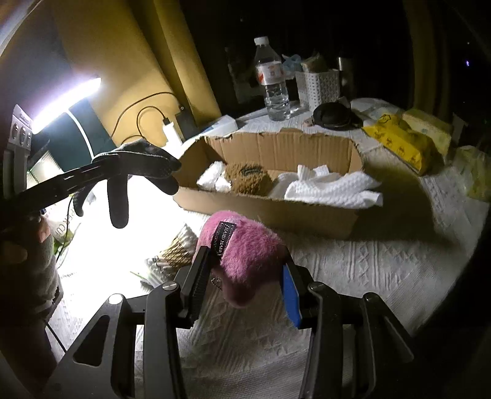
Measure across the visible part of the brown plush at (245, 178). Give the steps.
Physical size ≈ 6.9 cm
Edge pixels: (224, 176), (275, 181)
Size in the image = √((275 − 224)² + (181 − 176)²) = 51 px
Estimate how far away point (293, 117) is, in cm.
44.7
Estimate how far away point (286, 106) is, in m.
0.43
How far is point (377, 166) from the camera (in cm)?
26.3
